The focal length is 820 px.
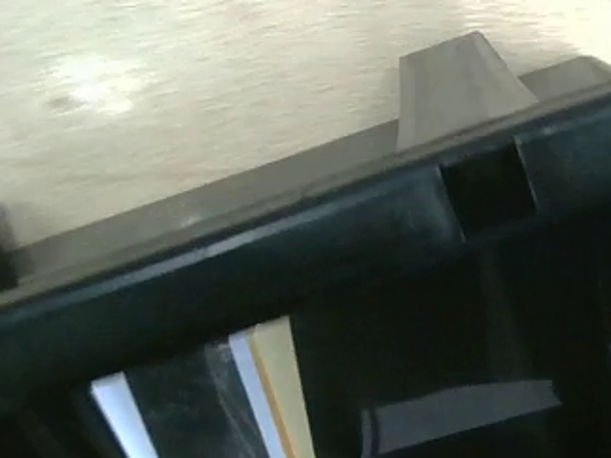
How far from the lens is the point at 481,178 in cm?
7.1

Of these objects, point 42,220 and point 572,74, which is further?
point 42,220

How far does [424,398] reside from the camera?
15.5cm

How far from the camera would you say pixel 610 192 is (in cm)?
7.0

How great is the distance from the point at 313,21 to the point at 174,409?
0.07 m

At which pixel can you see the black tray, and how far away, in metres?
(591, 127), 0.069 metres

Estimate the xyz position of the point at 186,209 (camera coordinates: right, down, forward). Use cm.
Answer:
(-1.9, -0.3, 14.9)

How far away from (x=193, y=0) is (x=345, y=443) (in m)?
0.08

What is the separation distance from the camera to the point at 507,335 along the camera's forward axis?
0.489 ft

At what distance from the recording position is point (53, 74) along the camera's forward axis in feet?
0.50

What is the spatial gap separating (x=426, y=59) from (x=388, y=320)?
0.05 metres

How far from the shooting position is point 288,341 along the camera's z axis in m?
0.15

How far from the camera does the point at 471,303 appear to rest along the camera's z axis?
14.8 cm

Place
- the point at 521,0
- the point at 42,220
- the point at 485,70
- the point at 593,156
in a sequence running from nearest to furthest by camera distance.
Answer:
the point at 593,156
the point at 485,70
the point at 521,0
the point at 42,220

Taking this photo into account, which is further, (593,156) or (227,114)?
(227,114)

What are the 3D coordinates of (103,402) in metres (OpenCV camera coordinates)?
(-0.036, 0.032, 0.161)

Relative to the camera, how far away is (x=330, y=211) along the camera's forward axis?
0.241 feet

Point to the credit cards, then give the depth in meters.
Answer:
(139, 432), 0.162 meters

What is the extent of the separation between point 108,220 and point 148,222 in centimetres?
1.2
